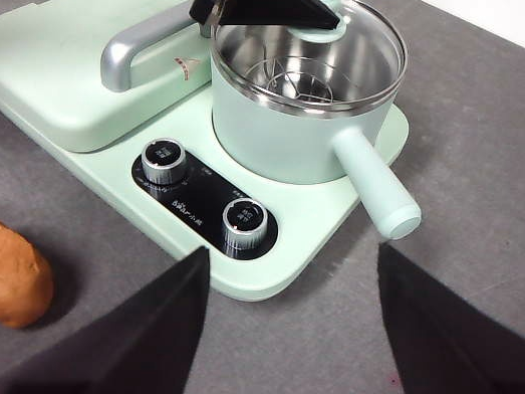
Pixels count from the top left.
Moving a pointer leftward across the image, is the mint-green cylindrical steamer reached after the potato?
no

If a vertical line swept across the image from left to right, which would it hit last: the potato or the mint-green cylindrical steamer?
the mint-green cylindrical steamer

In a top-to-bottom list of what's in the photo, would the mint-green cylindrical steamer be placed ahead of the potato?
yes

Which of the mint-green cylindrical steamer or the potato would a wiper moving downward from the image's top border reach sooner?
the mint-green cylindrical steamer

